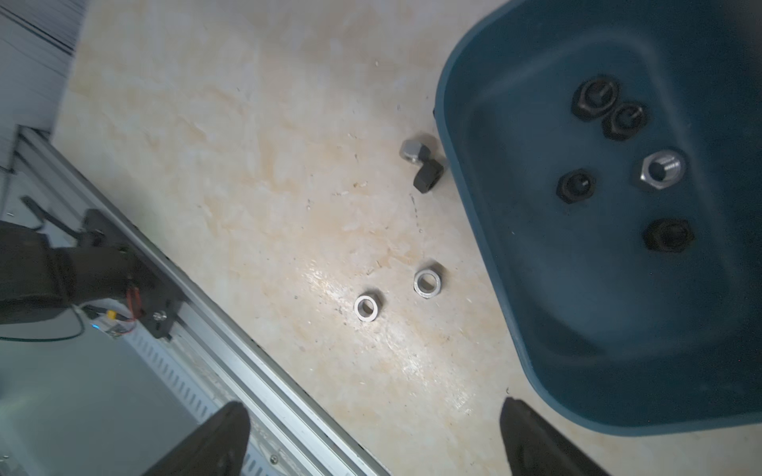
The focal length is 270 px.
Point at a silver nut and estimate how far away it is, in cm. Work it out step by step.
Location: (414, 151)
Opposite edges: (402, 144), (427, 159)
Size in the image = sqrt((427 - 402)^2 + (159 - 144)^2) = 29 px
Actual size: about 2.5 cm
Depth = focal length * actual size / size in the image = 270 * 2.5 / 29 = 23.3 cm
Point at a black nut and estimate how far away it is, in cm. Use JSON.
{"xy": [668, 235], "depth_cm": 18.3}
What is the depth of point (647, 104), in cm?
18.8
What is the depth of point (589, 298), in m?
0.205
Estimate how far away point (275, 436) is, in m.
0.308
